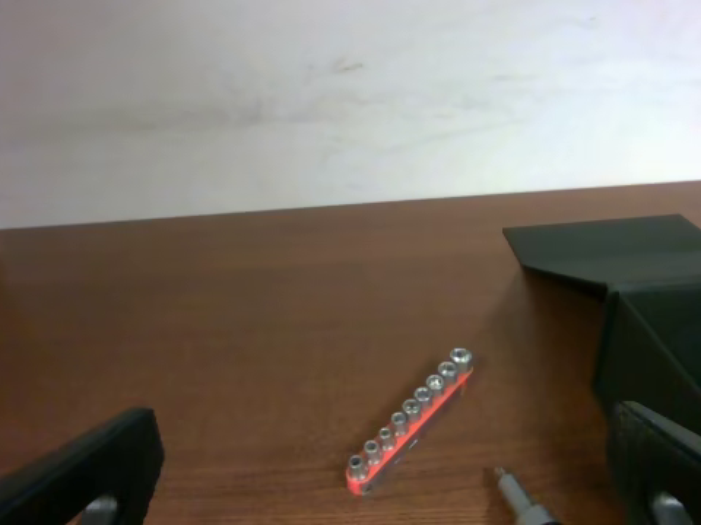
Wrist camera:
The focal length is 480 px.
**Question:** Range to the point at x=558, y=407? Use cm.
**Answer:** It's roughly 30.5 cm from the lens.

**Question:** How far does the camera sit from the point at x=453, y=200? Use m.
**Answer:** It's about 0.613 m away.

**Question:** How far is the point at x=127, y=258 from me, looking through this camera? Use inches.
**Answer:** It's roughly 22.3 in from the lens.

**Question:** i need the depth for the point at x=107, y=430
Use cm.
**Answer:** About 8.3 cm from the camera.

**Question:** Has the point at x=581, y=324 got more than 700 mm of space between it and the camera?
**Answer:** no

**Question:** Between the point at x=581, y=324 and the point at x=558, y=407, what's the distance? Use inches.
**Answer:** I get 3.8 in.

